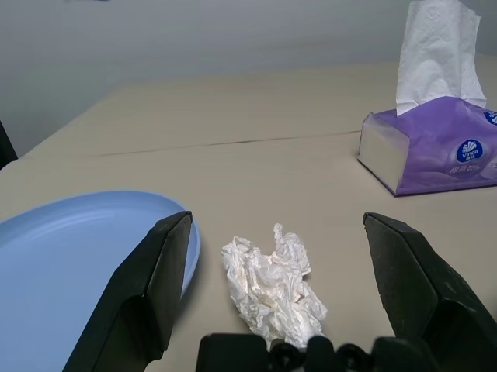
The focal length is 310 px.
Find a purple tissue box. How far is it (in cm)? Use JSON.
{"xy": [436, 147], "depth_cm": 27.0}
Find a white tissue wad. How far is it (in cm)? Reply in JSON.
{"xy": [278, 305], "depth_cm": 16.2}
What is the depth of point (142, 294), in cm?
7.3
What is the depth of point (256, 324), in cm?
16.7
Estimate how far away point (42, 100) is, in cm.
130.4
